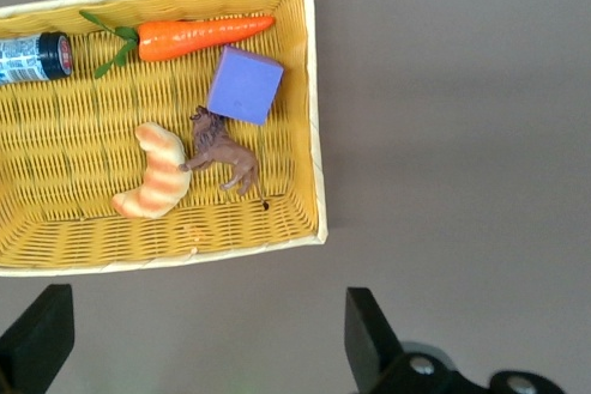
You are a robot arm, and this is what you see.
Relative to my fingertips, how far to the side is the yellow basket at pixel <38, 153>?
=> left 8.8 inches
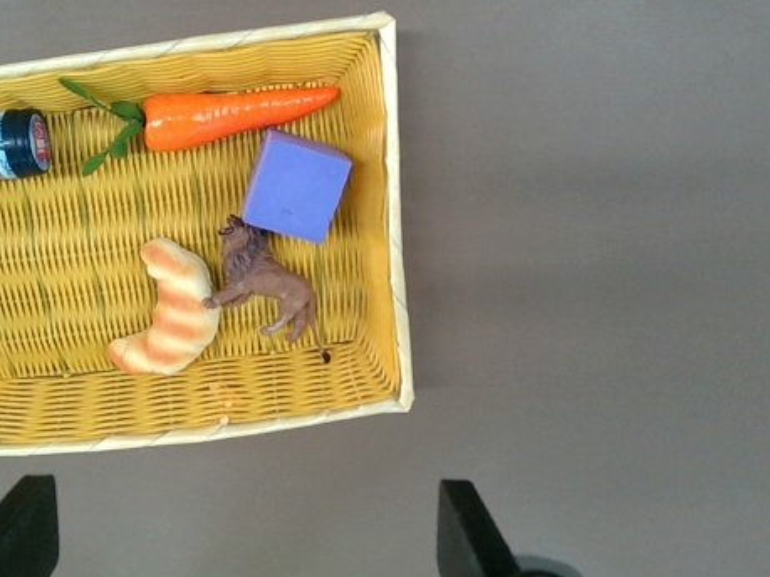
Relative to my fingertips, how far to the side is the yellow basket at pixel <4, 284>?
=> left 8.8 inches
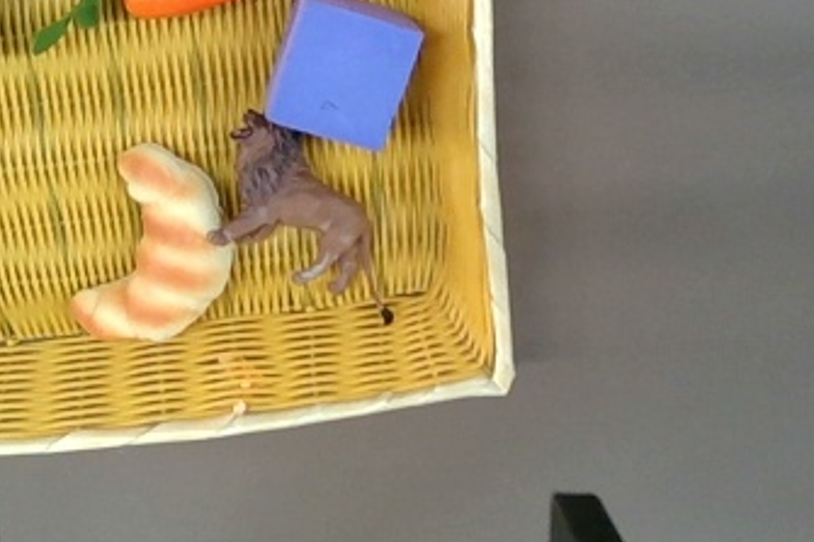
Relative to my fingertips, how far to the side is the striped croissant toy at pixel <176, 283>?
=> left 3.1 inches
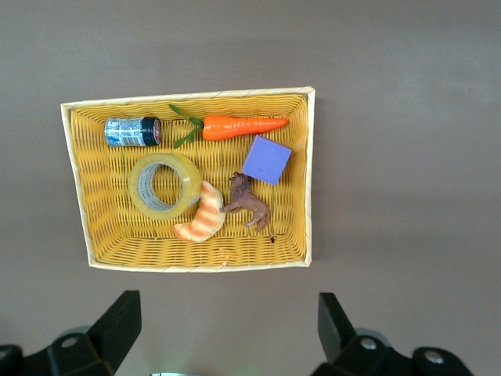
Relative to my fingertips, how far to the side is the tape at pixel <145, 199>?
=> left 6.5 inches
